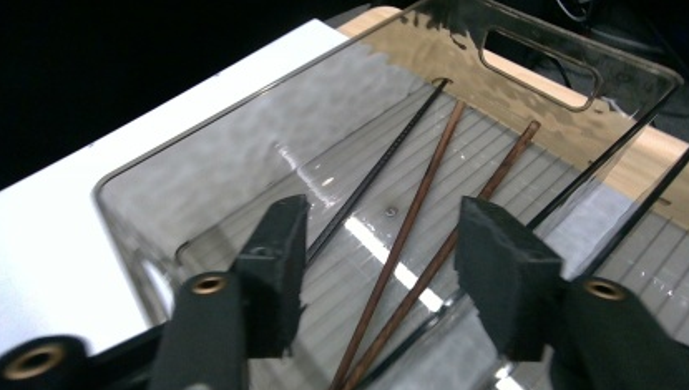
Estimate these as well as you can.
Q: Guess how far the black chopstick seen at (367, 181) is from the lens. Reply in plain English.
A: Close to 25.1 centimeters.
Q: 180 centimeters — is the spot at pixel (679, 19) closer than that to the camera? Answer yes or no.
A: yes
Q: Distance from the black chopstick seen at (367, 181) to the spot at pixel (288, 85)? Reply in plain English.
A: About 8.3 centimeters.
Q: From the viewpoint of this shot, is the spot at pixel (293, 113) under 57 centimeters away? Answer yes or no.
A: yes
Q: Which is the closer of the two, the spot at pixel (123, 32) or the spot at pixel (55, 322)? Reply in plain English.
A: The spot at pixel (55, 322) is the nearer one.
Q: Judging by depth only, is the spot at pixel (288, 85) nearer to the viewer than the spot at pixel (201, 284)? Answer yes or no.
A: no
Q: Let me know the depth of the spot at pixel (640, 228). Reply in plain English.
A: The spot at pixel (640, 228) sits about 21.4 centimeters away.
